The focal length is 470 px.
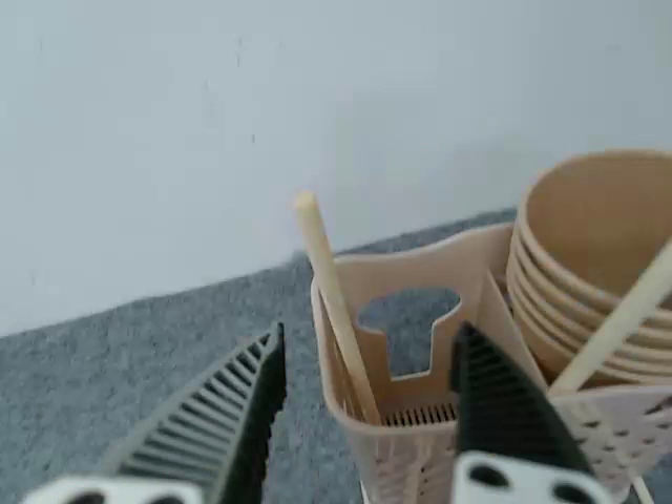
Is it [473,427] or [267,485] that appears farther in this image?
[267,485]

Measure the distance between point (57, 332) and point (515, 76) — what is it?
1.366ft

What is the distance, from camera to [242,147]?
0.335 meters

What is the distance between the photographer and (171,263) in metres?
0.389

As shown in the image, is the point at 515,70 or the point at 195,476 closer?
the point at 195,476

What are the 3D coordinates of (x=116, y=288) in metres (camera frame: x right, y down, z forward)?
(-0.181, 0.029, 0.393)

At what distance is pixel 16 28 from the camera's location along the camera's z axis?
25.9cm

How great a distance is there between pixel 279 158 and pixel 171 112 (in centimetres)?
7.9

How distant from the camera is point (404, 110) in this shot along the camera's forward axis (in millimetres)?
346

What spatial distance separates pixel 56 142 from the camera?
30.4cm

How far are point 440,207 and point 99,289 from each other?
0.970ft

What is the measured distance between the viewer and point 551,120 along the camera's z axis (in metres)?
0.381

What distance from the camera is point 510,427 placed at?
0.280 feet

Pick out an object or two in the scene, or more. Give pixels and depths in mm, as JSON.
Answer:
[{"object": "basket", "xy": [446, 264], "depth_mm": 214}]

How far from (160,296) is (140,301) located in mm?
18

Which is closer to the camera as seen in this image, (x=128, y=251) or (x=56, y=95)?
(x=56, y=95)

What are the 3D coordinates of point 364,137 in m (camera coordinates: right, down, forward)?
(0.022, -0.086, 0.353)

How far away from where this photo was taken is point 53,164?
31.3cm
